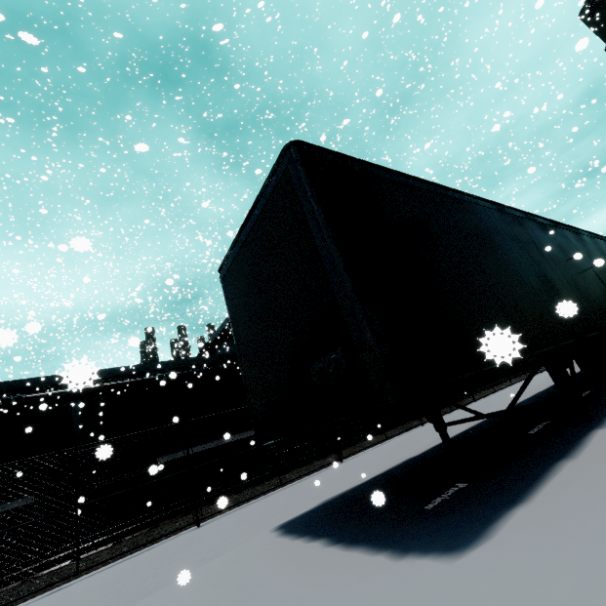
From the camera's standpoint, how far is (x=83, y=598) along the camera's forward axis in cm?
452

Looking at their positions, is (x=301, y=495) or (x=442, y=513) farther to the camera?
(x=301, y=495)

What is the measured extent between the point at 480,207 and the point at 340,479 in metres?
7.01

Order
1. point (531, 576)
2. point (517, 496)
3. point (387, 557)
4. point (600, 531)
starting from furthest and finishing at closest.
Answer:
1. point (517, 496)
2. point (387, 557)
3. point (600, 531)
4. point (531, 576)

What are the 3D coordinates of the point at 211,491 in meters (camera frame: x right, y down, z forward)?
(-2.90, 5.94, 9.97)

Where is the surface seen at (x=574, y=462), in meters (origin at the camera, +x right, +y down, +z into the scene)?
(2.46, 1.43, 2.82)

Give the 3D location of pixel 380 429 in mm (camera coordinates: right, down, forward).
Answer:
(2939, 4804, 11916)

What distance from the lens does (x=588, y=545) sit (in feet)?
5.31

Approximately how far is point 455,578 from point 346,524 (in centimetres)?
167

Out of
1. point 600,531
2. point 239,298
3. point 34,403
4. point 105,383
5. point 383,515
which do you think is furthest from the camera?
point 105,383

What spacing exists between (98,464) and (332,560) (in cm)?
2084

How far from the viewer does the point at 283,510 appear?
6862 mm

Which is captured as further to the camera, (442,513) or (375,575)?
(442,513)

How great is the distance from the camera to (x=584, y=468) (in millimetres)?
2581

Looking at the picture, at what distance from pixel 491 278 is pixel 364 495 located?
3275mm

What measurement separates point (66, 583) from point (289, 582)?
5.68 metres

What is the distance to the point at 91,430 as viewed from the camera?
18.4 m

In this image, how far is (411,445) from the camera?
9.03 metres

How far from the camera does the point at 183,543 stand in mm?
5584

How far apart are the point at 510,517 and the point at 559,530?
1.24 ft

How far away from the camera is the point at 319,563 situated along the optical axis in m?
2.47

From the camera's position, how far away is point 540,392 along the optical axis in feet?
28.0

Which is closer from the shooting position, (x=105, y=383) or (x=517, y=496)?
(x=517, y=496)
